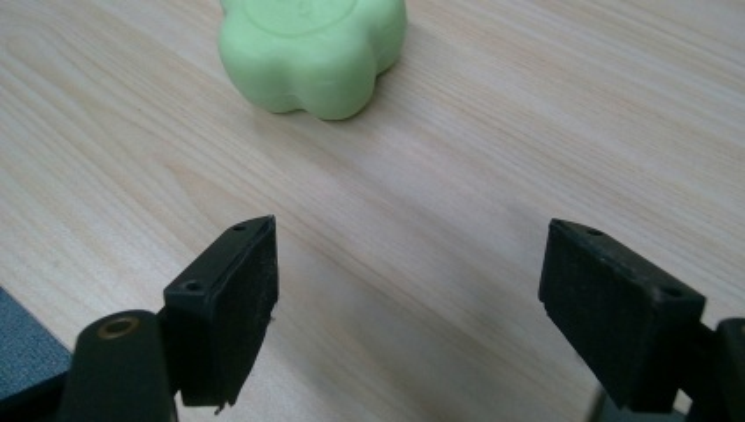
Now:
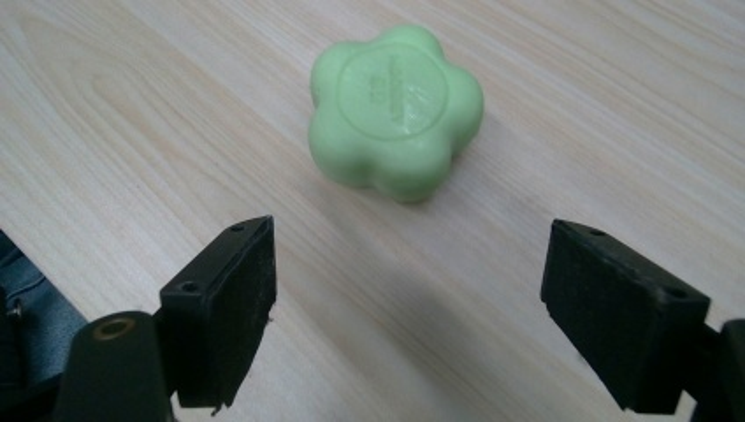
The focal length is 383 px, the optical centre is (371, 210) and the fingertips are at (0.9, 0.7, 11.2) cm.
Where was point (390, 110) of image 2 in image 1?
[297, 6]
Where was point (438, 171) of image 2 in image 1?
[356, 66]
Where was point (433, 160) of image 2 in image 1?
[347, 52]
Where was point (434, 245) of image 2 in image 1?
[375, 164]
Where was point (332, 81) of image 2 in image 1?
out of view
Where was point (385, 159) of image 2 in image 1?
[297, 57]
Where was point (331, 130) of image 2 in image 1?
[239, 36]
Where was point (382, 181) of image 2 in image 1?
[300, 88]
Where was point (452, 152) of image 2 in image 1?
[373, 51]
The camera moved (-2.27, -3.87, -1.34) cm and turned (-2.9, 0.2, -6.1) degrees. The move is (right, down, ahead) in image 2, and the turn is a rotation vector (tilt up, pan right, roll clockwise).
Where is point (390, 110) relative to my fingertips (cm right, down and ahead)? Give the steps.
Same point in image 1: (297, 6)
Lens distortion: small
Without the rotation = (297, 6) rotated by (2.9, -0.2, 6.1) degrees = (317, -27)
Shift in y = -27 - 110 = -137 px
Pixels from centre = -27 - 210 = -237 px
Depth = (focal length * move down - pixels from centre * move ahead) / shift = (383 * (-3.87) - (-237) * (-1.34)) / (-137) = (-1482.21 - 317.58) / (-137) = -1799.79 / (-137) = 13.1 cm
Right of the camera = (x - centre x) * depth / focal length = (390 - 371) * 13.1 / 383 = 0.6 cm
Down from the camera = (y - centre y) * depth / focal length = (110 - 210) * 13.1 / 383 = -3.4 cm
From the fingertips = (right, down, depth) - fingertips = (0.6, -3.4, 13.1) - (0.9, 0.7, 11.2) = (-0.3, -4.1, 1.9) cm
Between the fingers? no
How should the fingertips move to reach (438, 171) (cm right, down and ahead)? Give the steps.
Same point in image 1: (356, 66)
Lens distortion: small
Without the rotation = (356, 66) rotated by (2.9, -0.2, 6.1) degrees = (371, 43)
Shift in y = 43 - 171 = -128 px
Pixels from centre = 43 - 210 = -167 px
Depth = (focal length * move down - pixels from centre * move ahead) / shift = (383 * (-3.87) - (-167) * (-1.34)) / (-128) = (-1482.21 - 223.78) / (-128) = -1705.99 / (-128) = 13.3 cm
Right of the camera = (x - centre x) * depth / focal length = (438 - 371) * 13.3 / 383 = 2.3 cm
Down from the camera = (y - centre y) * depth / focal length = (171 - 210) * 13.3 / 383 = -1.4 cm
From the fingertips = (right, down, depth) - fingertips = (2.3, -1.4, 13.3) - (0.9, 0.7, 11.2) = (1.4, -2.1, 2.1) cm
Between the fingers? no
